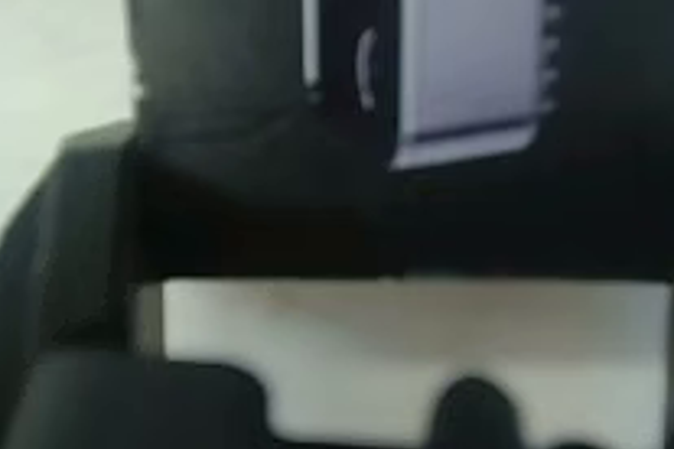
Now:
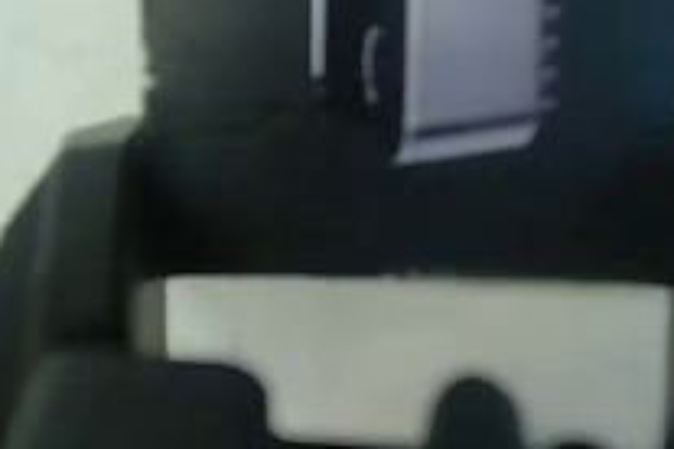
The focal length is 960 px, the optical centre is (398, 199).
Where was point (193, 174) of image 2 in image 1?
on the gripper
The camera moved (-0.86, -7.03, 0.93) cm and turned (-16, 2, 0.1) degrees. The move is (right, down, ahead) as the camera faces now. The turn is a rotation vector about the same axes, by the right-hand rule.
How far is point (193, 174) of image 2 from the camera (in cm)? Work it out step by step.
Same point in image 1: it moves with the camera, so can't triangulate
Depth: about 9.7 cm
